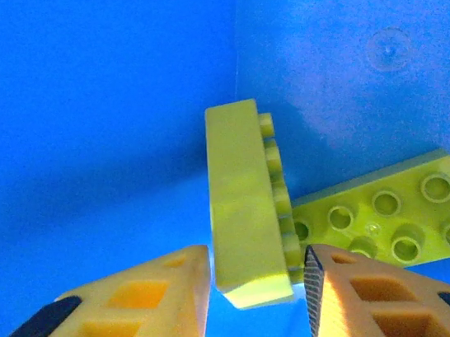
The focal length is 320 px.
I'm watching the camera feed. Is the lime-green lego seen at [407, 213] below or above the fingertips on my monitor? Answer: above
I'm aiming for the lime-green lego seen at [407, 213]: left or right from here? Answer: right
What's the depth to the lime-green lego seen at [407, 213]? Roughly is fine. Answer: around 11 centimetres
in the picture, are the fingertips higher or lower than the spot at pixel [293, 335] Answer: higher
